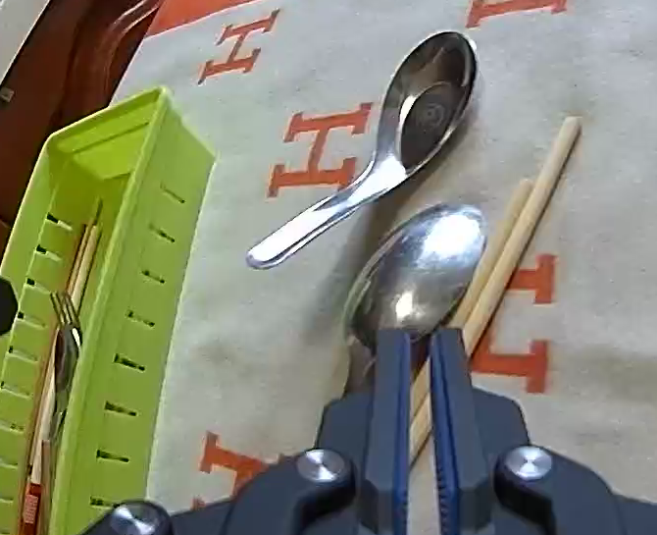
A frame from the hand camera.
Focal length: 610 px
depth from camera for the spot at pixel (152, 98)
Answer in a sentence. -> That's 11.0 inches.
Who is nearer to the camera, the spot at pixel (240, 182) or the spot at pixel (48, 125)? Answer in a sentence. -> The spot at pixel (240, 182) is nearer the lens.
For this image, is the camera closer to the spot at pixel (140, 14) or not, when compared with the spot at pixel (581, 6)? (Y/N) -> N.
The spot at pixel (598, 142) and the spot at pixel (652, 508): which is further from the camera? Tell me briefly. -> Farther: the spot at pixel (598, 142)
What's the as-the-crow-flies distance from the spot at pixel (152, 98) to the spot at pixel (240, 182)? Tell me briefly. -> Looks like 2.4 inches.
